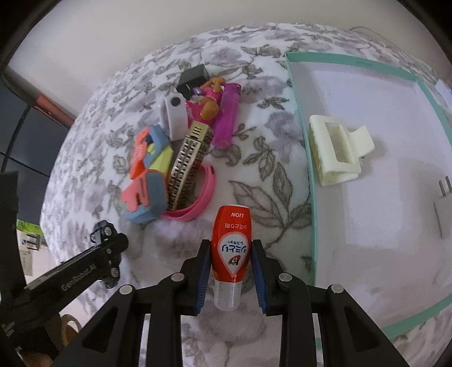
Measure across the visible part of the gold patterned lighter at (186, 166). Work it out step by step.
Physical size ~ 8.0 cm
Edge pixels: (172, 210), (202, 122)
Apparent size = sqrt((202 - 172)**2 + (210 - 122)**2) = 93 px
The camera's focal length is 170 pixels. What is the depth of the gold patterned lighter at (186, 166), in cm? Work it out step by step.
Distance = focal length * physical size / apparent size = 170 * 8.0 / 93 = 14.6 cm
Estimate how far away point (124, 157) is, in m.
0.226
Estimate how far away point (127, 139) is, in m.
0.238
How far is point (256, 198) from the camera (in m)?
0.148
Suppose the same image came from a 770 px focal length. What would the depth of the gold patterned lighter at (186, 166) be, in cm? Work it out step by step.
Distance = focal length * physical size / apparent size = 770 * 8.0 / 93 = 66.2 cm
